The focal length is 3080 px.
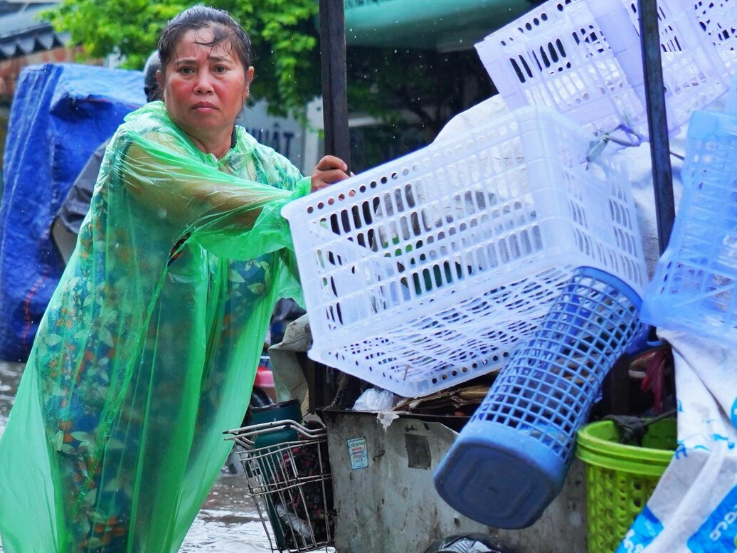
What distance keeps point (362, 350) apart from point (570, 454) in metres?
0.93

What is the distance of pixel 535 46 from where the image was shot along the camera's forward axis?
8285mm

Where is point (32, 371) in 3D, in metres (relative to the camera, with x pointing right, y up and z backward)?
(-0.97, -0.27, -8.93)

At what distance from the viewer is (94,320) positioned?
8614mm

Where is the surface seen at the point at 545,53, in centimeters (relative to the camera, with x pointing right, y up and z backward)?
(48, 60, -831)

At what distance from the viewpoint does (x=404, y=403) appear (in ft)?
24.7

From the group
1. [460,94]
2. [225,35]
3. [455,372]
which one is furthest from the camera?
[460,94]

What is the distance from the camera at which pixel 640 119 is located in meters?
7.88

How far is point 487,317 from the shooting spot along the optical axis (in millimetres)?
6721

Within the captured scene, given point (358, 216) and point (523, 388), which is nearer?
point (523, 388)

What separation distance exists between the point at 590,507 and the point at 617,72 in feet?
7.08

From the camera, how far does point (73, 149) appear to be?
21.2 metres

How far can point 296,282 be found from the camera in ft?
28.6

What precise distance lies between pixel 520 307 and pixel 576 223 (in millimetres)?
416

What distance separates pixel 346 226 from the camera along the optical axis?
7.11m

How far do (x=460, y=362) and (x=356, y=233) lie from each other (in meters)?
0.65

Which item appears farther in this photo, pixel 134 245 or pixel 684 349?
pixel 134 245

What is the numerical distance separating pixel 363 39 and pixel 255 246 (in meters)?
20.0

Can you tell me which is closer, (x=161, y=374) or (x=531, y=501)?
(x=531, y=501)

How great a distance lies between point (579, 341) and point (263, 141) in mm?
26665

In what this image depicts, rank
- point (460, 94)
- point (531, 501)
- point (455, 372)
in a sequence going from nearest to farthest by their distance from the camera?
point (531, 501)
point (455, 372)
point (460, 94)

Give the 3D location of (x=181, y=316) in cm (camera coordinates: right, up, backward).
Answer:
(-52, -11, -861)

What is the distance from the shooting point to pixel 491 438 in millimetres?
6013
